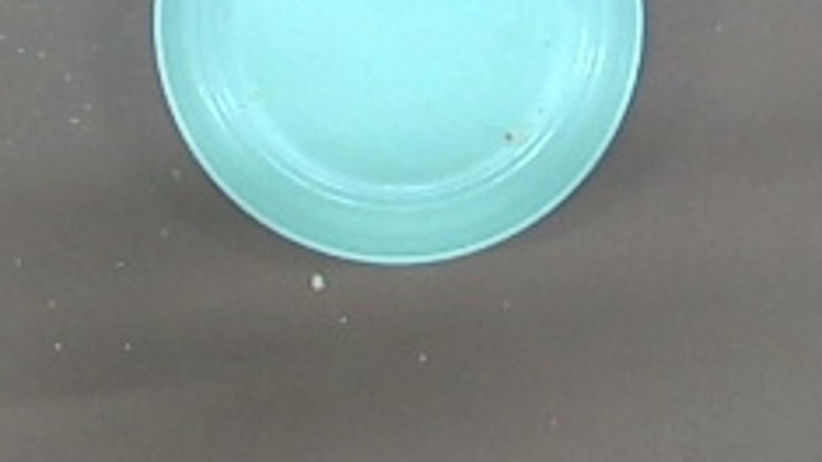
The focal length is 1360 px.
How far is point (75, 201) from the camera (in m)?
0.58
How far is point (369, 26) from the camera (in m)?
0.57
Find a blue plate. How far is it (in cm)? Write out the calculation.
Location: (397, 1)
Edge pixels: (155, 21), (641, 21)
Size in pixels = 641 - 155 = 486 px
Actual size ~ 19.8 cm
Distance = focal length * actual size / size in pixels = 1360 * 19.8 / 486 = 55.4 cm
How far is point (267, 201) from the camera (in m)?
0.57
